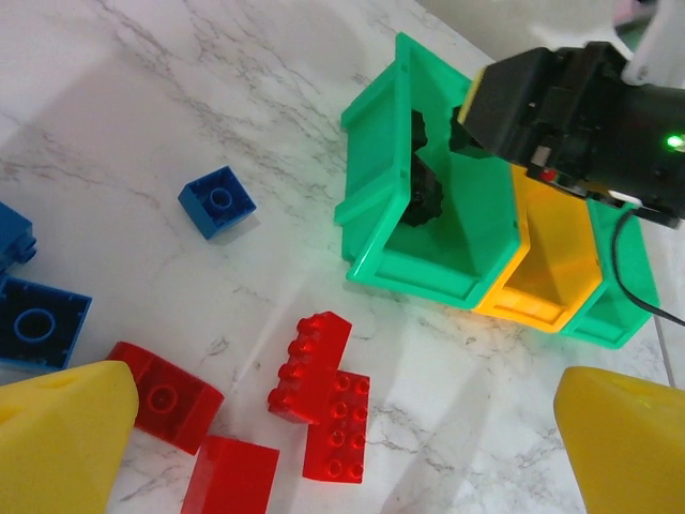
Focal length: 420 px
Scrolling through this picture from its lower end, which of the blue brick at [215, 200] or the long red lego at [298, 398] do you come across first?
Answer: the long red lego
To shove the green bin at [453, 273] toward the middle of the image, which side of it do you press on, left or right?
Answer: right
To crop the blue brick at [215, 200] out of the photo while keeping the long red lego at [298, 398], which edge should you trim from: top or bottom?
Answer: top
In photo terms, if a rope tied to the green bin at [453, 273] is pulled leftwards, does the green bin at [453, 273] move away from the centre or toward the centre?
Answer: toward the centre
